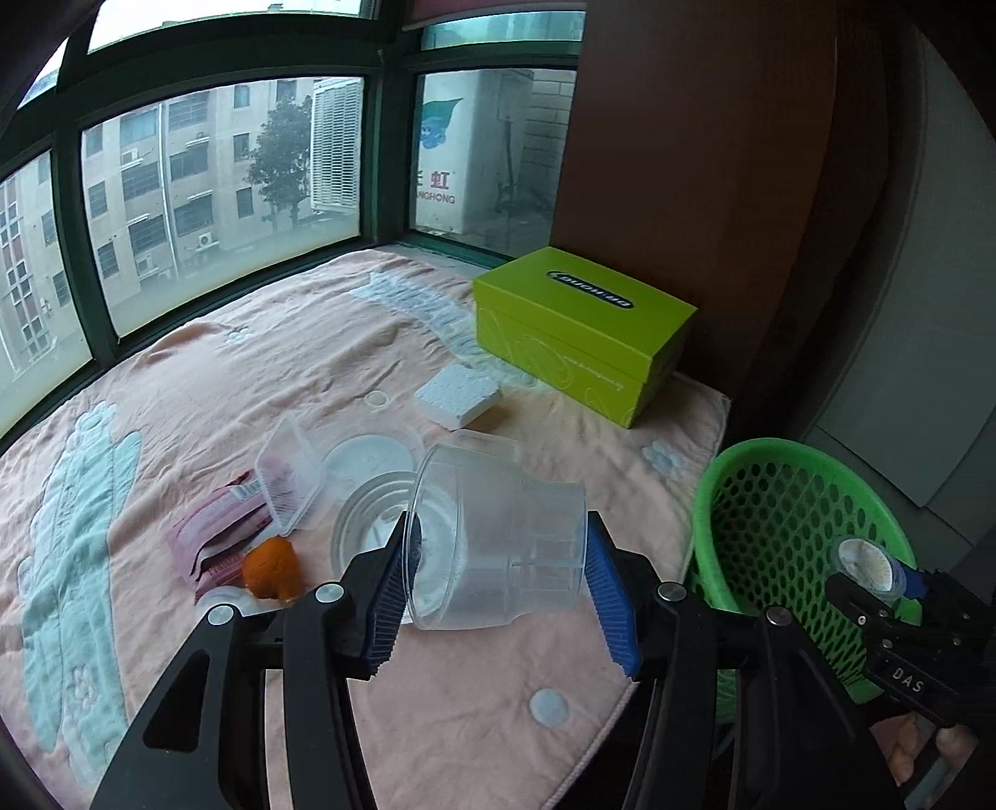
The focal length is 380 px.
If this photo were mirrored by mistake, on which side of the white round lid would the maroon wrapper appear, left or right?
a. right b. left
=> a
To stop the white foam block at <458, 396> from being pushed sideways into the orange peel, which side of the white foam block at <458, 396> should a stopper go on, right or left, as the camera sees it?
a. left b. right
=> a
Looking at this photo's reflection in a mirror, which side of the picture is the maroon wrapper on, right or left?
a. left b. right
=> b
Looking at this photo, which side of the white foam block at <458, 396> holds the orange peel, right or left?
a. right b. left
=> b
